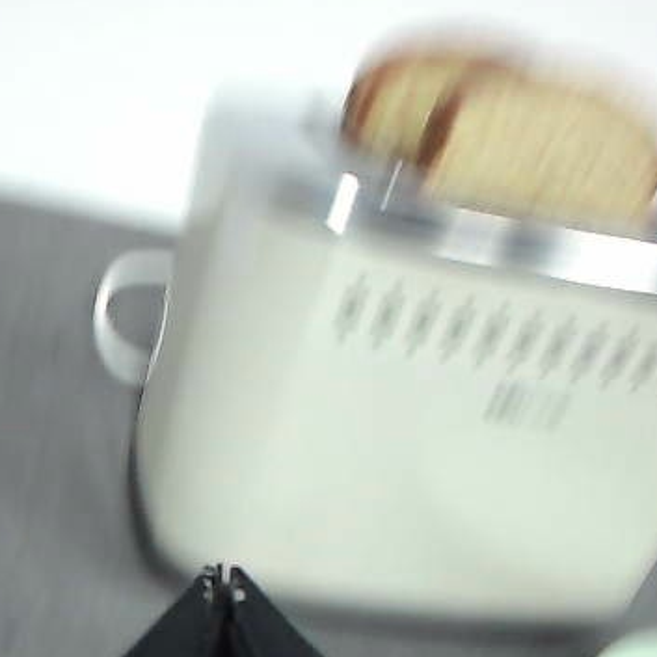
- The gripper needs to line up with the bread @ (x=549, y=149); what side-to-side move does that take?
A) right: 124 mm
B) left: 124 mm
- A
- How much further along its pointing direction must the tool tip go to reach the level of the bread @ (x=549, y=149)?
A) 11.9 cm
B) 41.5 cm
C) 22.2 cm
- C
